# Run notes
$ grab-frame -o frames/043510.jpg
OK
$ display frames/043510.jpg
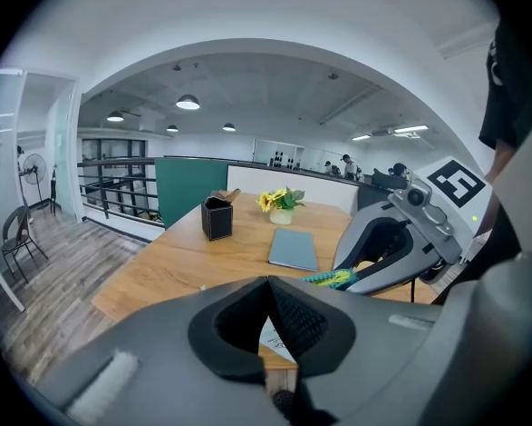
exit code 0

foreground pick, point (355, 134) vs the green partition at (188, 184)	The green partition at (188, 184)
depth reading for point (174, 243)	40.2 centimetres
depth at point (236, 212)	71.1 centimetres
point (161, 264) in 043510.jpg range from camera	31.6 centimetres
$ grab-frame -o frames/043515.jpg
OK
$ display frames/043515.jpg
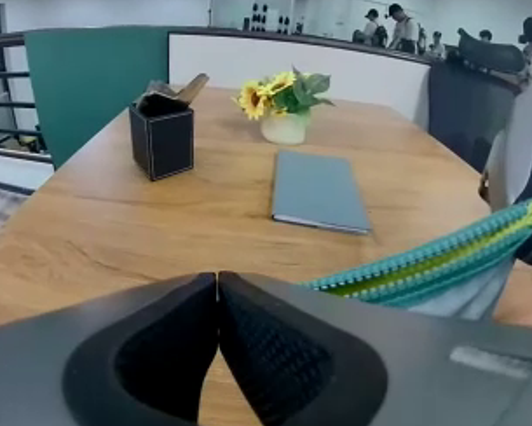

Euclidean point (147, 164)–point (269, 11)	563.0 centimetres
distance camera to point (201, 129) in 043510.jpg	489.6 centimetres
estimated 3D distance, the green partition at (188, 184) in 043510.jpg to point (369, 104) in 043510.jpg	454.5 centimetres
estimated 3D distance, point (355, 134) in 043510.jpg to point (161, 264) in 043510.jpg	669.5 centimetres
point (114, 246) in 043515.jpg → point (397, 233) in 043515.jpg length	41.2 centimetres
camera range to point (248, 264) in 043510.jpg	38.3 centimetres
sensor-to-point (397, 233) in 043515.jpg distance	41.7 centimetres
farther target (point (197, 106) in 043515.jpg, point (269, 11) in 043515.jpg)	Point (269, 11) in 043515.jpg
